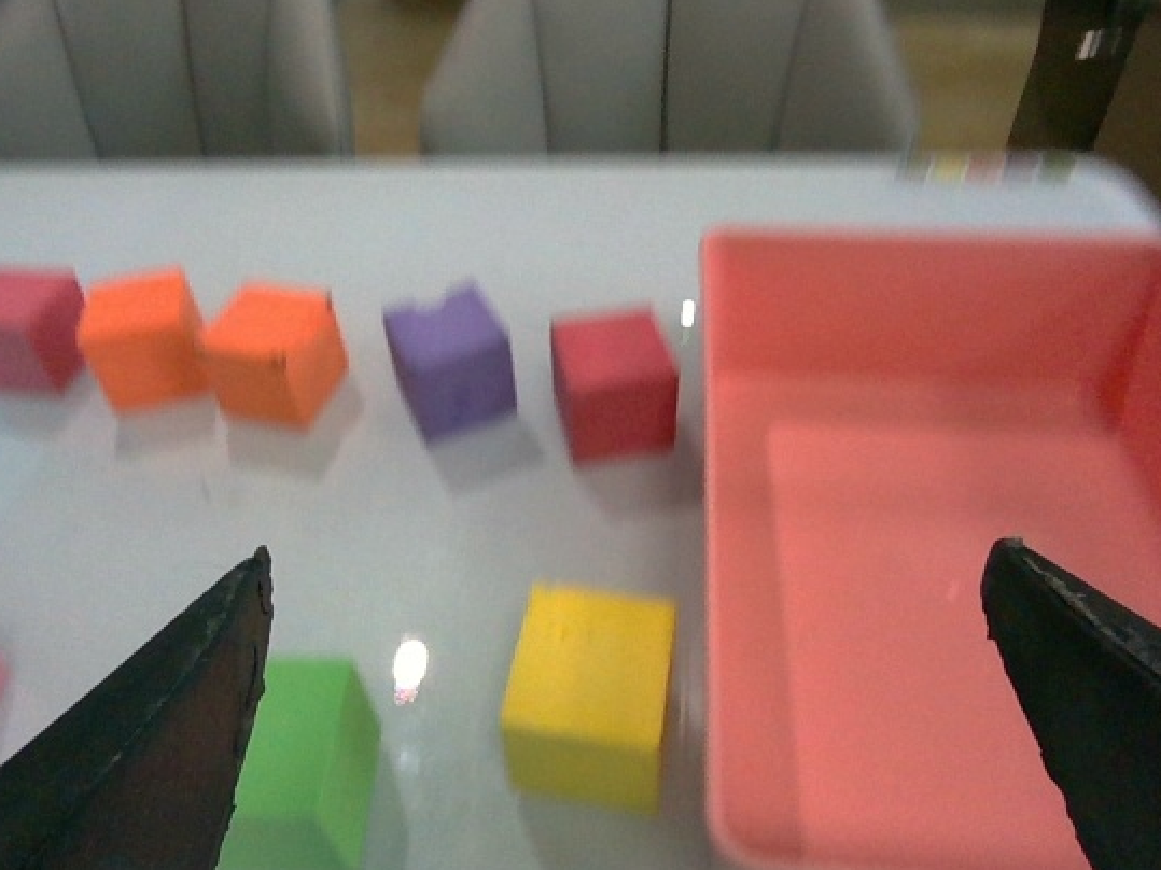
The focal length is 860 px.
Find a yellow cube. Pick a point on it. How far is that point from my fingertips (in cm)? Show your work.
Where the fingertips would meet: pixel (589, 569), depth ≈ 10.0 cm
Yellow cube: pixel (586, 696), depth ≈ 33.2 cm
Ahead = object depth − fingertip depth = 33.2 − 10.0 = 23.2 cm
Right of the fingertips ≈ 1.7 cm
Down from the fingertips ≈ 10.2 cm
Total distance = √(ahead² + right² + down²) = √(23.2² + 1.7² + 10.2²) = 25.4 cm
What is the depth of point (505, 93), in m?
0.886
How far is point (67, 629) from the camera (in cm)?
45.0
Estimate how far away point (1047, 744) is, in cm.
8.9
